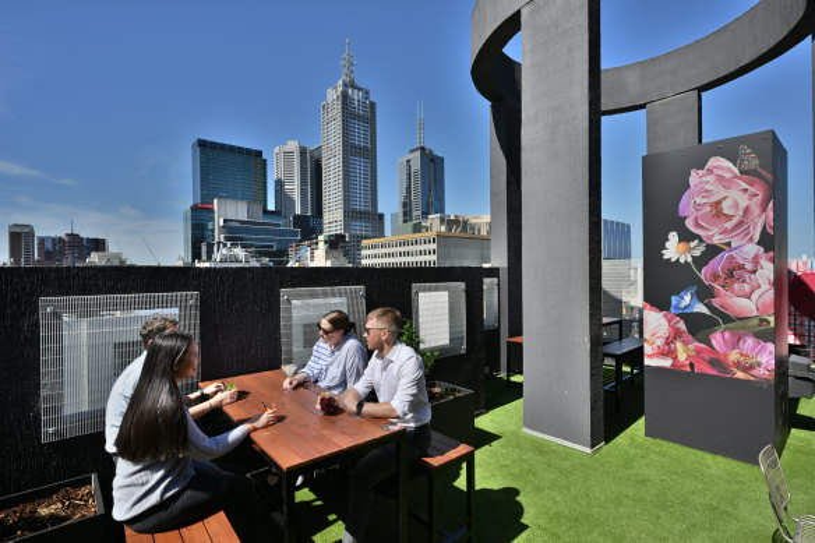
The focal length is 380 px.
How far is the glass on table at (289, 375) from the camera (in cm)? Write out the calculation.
Opposite edges: (288, 364), (290, 389)
Physical span ≈ 20.6 cm
Span in pixels = sqrt((290 - 288)^2 + (389 - 364)^2) = 25 px
Depth = focal length * physical span / span in pixels = 380 * 20.6 / 25 = 313.1 cm
